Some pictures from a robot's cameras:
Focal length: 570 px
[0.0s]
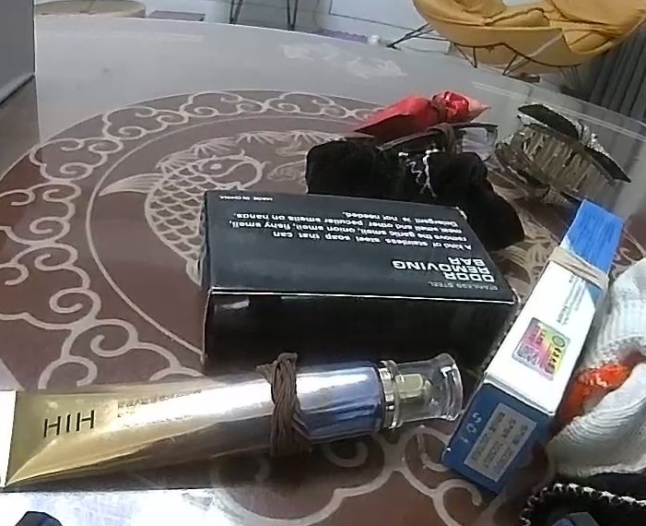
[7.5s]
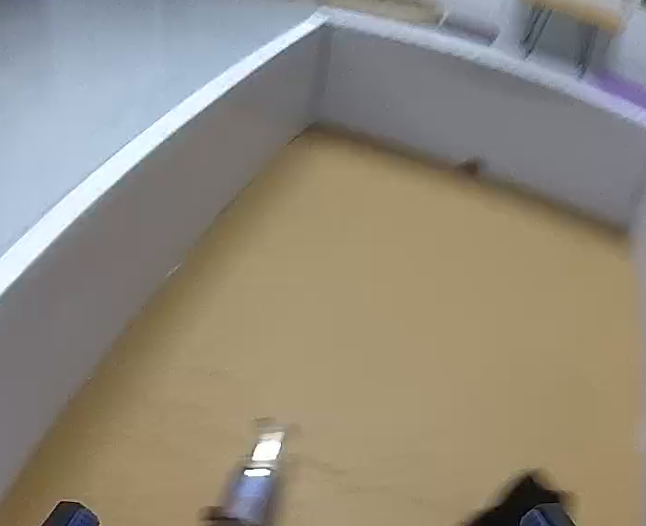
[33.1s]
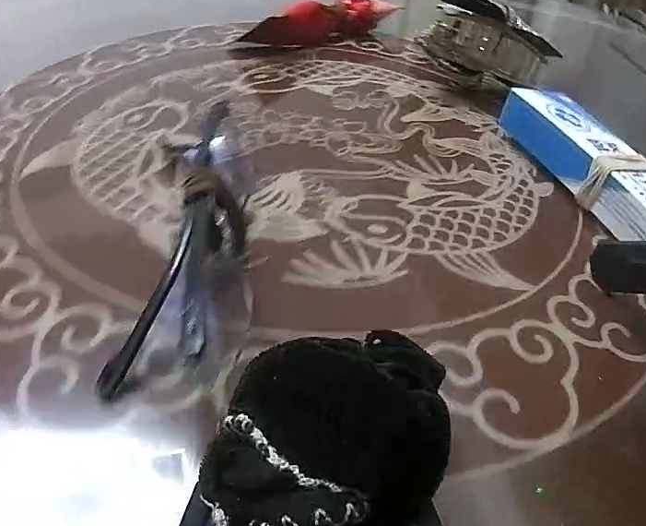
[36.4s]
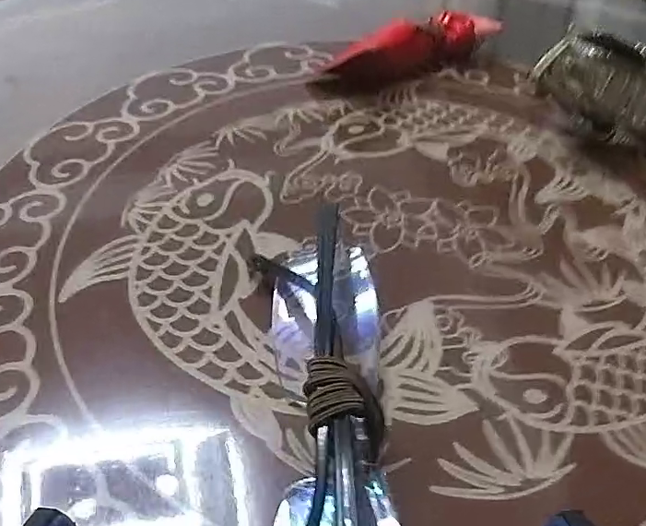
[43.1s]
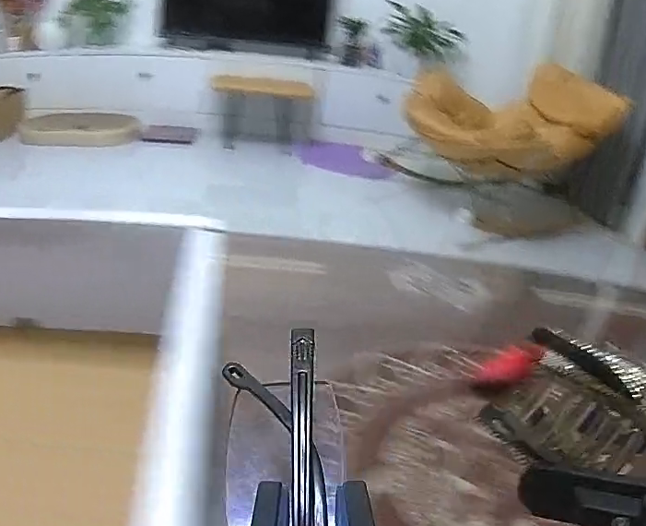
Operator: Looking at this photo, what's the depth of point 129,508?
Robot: 31.7 cm.
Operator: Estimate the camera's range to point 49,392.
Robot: 39.4 cm.
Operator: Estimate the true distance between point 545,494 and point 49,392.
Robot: 36.1 cm.
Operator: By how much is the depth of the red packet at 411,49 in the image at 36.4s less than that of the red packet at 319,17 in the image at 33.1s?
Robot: 5.6 cm.
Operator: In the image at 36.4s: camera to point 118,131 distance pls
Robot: 25.2 cm.
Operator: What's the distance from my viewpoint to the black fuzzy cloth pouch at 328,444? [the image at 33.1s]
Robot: 9.7 cm.
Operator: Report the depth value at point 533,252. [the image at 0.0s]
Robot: 29.8 cm.
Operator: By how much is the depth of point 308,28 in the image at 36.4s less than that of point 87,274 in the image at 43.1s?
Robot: 9.1 cm.
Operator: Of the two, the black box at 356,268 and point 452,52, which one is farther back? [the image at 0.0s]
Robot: Point 452,52.
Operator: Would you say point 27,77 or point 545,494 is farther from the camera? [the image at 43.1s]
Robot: Point 27,77.
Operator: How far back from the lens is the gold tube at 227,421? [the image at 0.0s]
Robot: 15.6 cm.
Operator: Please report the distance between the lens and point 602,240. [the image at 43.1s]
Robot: 249.4 cm.
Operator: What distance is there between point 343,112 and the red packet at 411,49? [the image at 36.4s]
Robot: 6.0 cm.
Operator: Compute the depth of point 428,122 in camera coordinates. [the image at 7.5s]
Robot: 48.5 cm.
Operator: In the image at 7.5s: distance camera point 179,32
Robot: 229.8 cm.
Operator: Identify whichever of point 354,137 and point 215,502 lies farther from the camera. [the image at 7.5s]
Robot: Point 354,137.
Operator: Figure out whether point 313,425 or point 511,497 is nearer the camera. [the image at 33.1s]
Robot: Point 313,425.
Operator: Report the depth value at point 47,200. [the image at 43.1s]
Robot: 201.8 cm.
